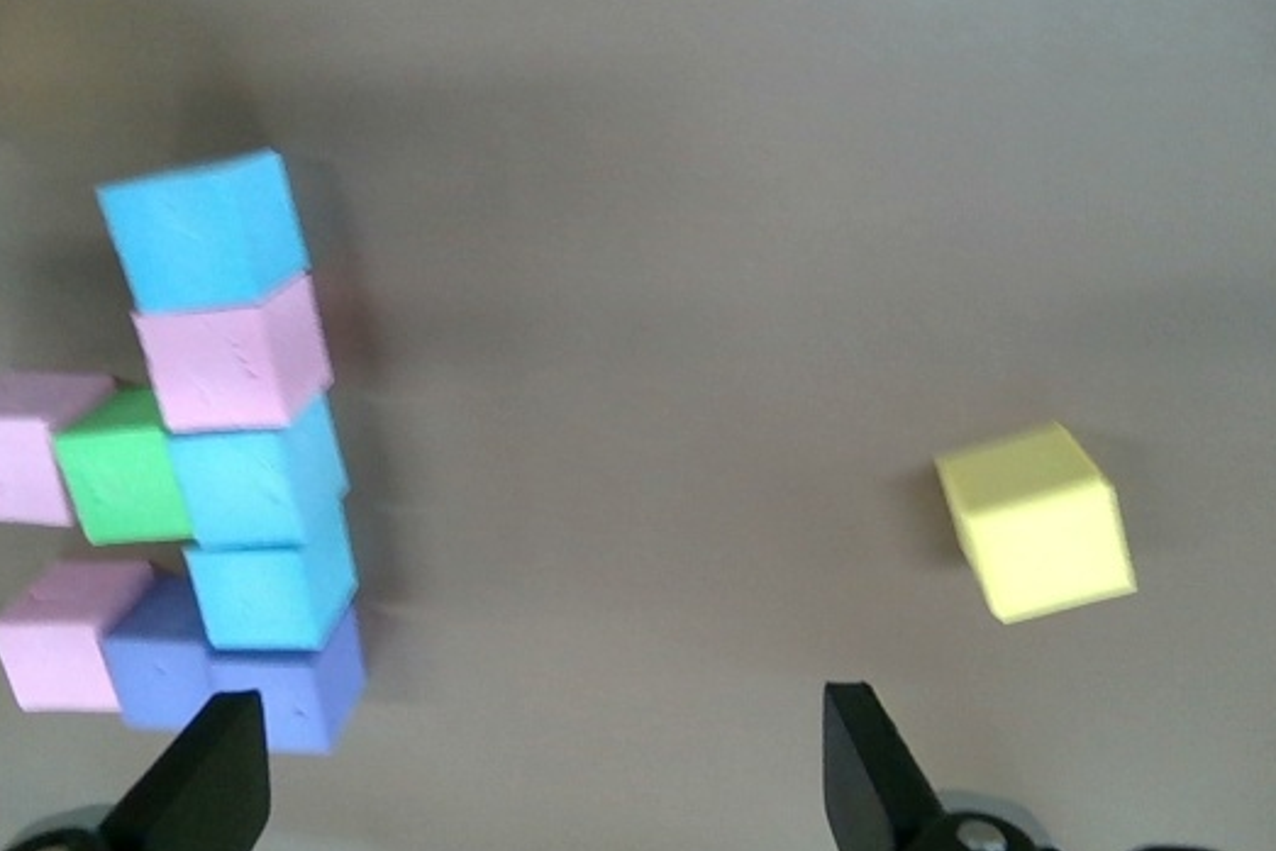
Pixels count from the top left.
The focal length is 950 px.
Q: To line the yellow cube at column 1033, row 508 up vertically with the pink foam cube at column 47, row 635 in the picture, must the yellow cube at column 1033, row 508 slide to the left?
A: Yes
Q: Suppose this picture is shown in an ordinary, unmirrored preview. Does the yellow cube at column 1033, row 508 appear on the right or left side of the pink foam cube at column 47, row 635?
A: Right
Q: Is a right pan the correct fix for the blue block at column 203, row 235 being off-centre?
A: No
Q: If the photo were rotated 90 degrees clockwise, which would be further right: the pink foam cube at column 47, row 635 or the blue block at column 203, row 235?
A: The blue block
